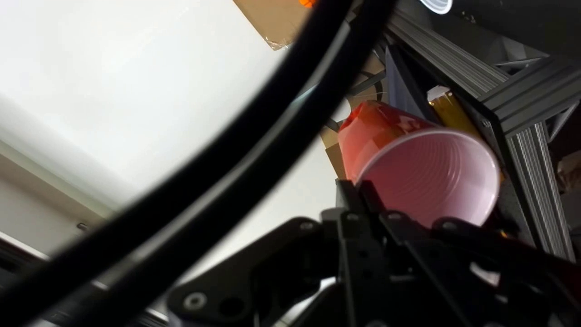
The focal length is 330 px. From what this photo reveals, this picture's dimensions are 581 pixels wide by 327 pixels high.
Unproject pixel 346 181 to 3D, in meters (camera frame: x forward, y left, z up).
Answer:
(0.166, -0.026, -0.009)

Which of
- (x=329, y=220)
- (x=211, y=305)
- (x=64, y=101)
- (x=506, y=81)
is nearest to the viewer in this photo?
(x=211, y=305)

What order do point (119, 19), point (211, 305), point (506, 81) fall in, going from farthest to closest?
point (119, 19), point (506, 81), point (211, 305)

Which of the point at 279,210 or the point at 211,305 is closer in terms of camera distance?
the point at 211,305

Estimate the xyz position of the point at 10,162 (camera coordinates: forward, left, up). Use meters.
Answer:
(1.735, 1.468, 0.006)

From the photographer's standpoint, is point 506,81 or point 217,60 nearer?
point 506,81

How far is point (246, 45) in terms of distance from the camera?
5.042 feet

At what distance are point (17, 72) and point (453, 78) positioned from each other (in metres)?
1.825

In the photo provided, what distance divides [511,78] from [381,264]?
0.508 metres

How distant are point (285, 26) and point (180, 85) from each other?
0.745m

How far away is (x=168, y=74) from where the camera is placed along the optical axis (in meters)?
1.610

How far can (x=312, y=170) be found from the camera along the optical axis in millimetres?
1787

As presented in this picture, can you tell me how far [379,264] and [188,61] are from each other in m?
1.656

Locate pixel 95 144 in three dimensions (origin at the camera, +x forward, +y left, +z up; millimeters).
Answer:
(1774, 1054, 105)

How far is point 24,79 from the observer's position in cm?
154.5

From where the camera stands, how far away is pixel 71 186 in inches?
75.53

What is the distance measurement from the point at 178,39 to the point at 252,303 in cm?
164.6

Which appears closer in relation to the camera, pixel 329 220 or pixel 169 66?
pixel 329 220

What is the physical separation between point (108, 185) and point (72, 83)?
599 mm

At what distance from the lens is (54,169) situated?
6.067 ft

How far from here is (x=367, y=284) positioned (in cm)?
8.4

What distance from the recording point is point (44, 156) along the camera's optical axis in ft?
5.894

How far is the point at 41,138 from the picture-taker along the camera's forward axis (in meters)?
1.733
